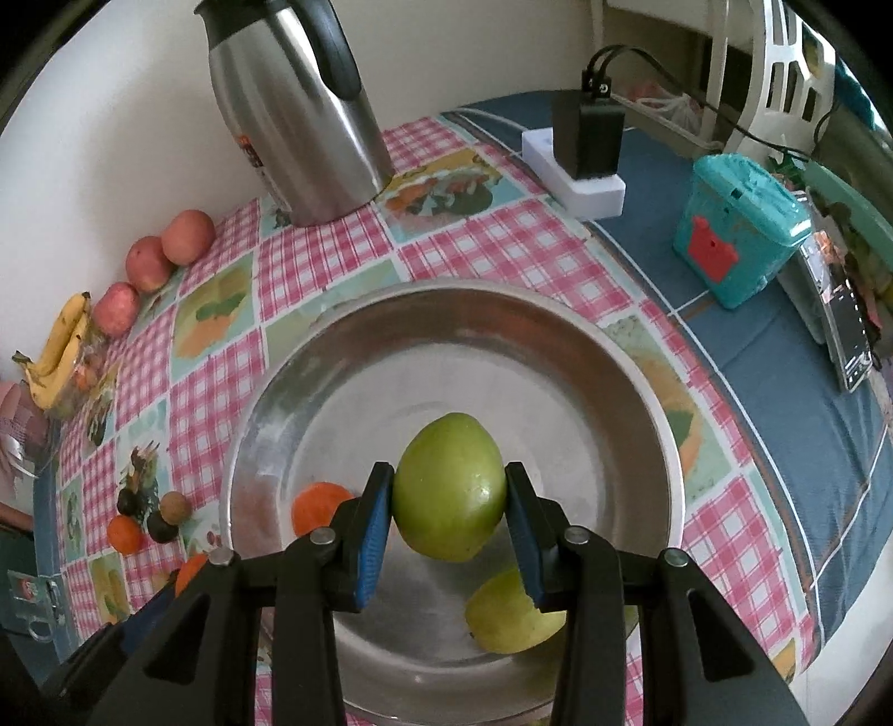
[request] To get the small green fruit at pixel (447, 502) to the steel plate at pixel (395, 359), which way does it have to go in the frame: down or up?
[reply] up
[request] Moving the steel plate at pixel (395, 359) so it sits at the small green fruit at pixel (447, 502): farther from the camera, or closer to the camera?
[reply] closer
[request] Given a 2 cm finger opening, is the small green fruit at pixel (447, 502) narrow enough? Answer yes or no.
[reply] no
